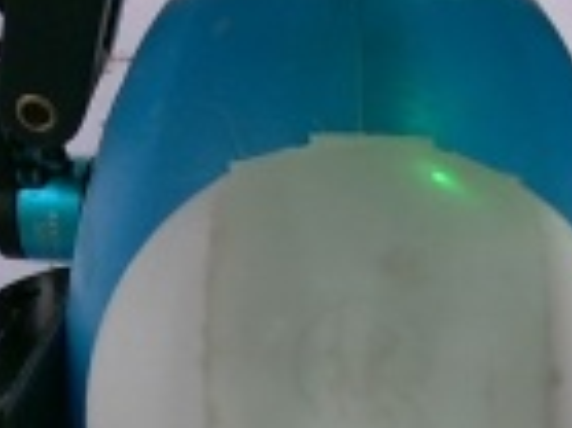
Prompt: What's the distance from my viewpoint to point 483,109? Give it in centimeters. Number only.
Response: 7.8

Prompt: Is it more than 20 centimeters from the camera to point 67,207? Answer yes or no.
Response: No.

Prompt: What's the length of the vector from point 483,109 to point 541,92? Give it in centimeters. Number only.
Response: 0.8

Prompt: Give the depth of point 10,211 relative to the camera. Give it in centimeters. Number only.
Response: 12.1

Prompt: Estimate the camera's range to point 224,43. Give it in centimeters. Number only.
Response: 8.2

